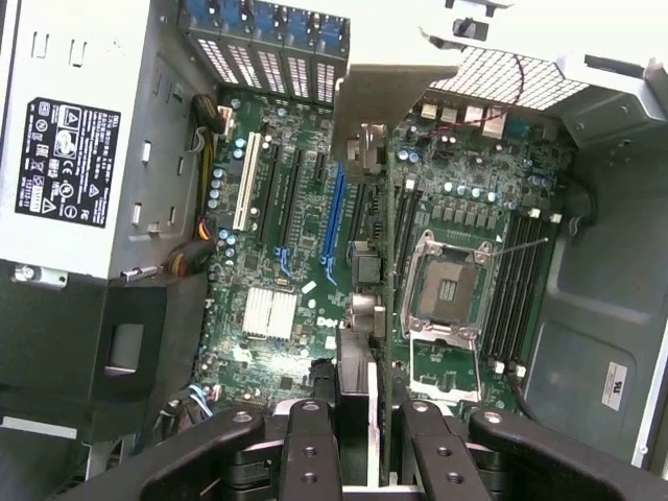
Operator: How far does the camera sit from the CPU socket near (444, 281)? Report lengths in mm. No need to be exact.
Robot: 380 mm
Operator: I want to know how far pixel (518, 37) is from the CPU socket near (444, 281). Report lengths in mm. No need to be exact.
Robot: 213 mm
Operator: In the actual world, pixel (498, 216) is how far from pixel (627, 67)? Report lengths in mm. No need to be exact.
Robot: 159 mm
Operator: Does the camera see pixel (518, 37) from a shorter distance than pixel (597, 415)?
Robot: yep
